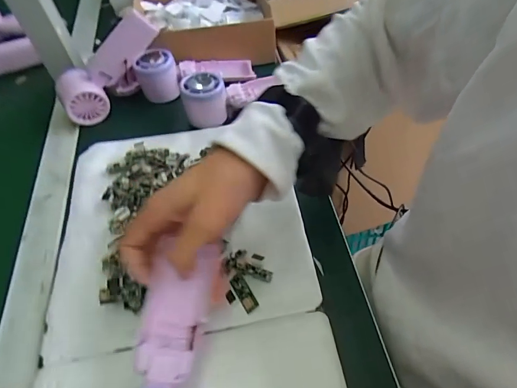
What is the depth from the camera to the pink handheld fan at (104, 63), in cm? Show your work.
Edge pixels: (67, 115), (158, 27)
True span across the view: about 16.7 cm
Apparent span = sqrt((158 - 67)^2 + (115 - 27)^2) = 127 px
Focal length: about 380 px
Depth = focal length * true span / apparent span = 380 * 16.7 / 127 = 50.0 cm
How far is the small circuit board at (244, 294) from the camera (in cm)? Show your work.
Edge pixels: (233, 275), (253, 311)
True span across the view: about 3.8 cm
Apparent span = sqrt((253 - 233)^2 + (311 - 275)^2) = 41 px
Depth = focal length * true span / apparent span = 380 * 3.8 / 41 = 35.2 cm
